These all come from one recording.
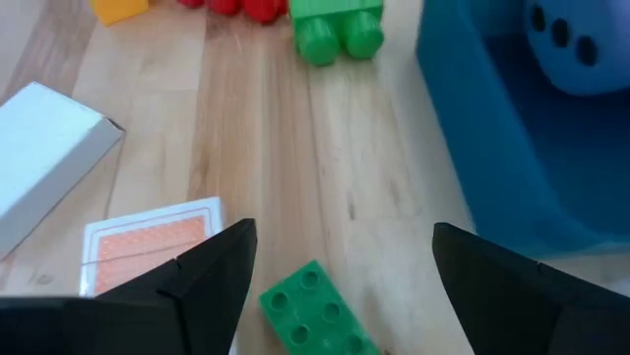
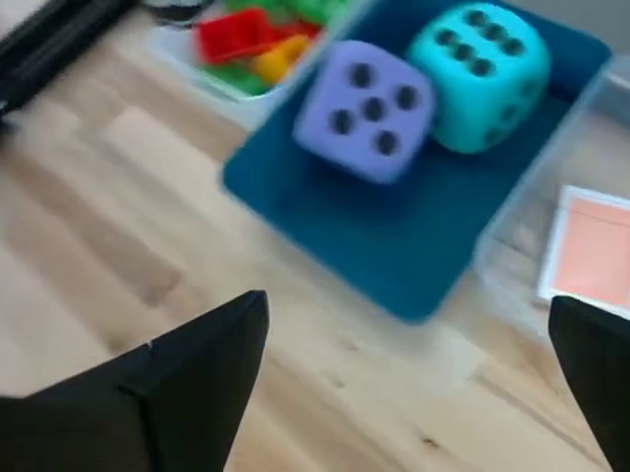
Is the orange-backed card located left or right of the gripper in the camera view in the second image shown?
Right
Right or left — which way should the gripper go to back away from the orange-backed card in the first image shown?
Right
